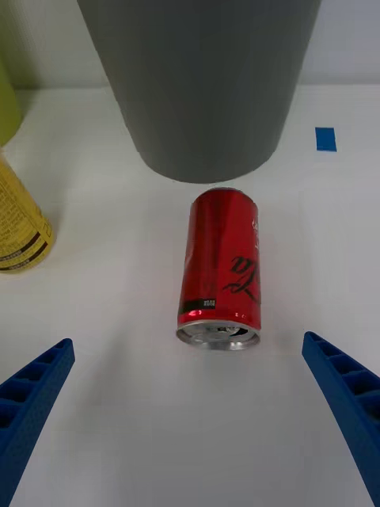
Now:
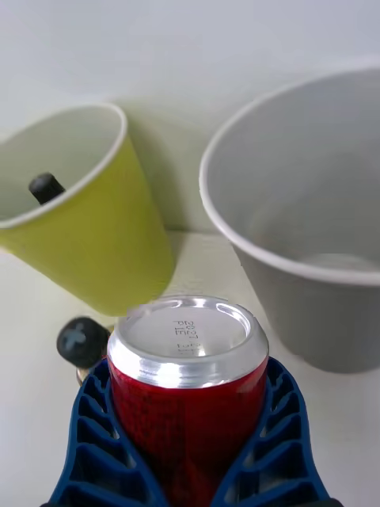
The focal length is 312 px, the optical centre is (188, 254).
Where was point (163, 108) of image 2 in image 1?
out of view
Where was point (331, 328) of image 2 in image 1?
[180, 24]
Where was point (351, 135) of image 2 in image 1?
out of view
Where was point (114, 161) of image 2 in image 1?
out of view
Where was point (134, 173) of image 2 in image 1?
out of view
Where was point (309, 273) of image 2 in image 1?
out of view
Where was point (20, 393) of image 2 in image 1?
out of view
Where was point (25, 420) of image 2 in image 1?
out of view
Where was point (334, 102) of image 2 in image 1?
out of view
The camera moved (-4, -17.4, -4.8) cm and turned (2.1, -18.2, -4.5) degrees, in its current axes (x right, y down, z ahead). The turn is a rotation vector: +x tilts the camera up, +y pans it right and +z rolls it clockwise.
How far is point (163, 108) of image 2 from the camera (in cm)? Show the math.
In image 1: out of view, so can't triangulate
Depth ≈ 34.0 cm
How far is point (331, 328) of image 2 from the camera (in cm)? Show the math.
In image 1: (180, 24)
Lens distortion: small
With the camera's turn undone = (180, 24) rotated by (-2.1, 18.2, 4.5) degrees = (299, 34)
Disparity in y = 34 - 328 = -294 px
Pixels from centre = 34 - 254 = -220 px
Depth = (focal length · move down - pixels from centre · move ahead) / disparity = (312 · (-17.4) - (-220) · (-4.8)) / (-294) = (-5428.8 - 1056) / (-294) = -6484.8 / (-294) = 22.1 cm
